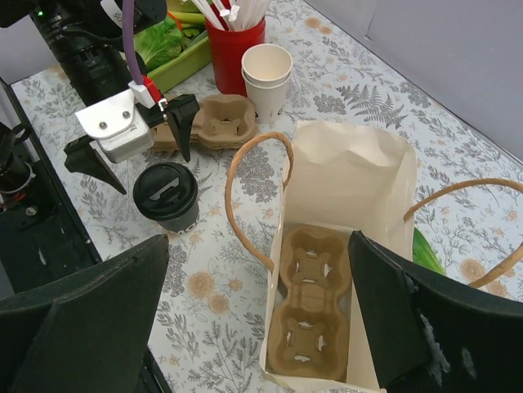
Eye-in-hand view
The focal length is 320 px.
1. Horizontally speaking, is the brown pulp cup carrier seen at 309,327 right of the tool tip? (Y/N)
Y
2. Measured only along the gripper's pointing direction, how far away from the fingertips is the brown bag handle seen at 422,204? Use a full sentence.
The remaining forward travel before the fingers are even with the brown bag handle seen at 422,204 is 7.7 cm.
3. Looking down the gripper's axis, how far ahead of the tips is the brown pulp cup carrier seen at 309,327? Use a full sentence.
The approach depth from the fingertips to the brown pulp cup carrier seen at 309,327 is about 7.7 cm.
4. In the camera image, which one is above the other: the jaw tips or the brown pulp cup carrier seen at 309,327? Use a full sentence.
In the camera image, the jaw tips are above the brown pulp cup carrier seen at 309,327.
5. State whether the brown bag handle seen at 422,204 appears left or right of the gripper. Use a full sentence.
From the hand's current position, the brown bag handle seen at 422,204 is to the right.
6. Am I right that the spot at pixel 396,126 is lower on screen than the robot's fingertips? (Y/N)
N.
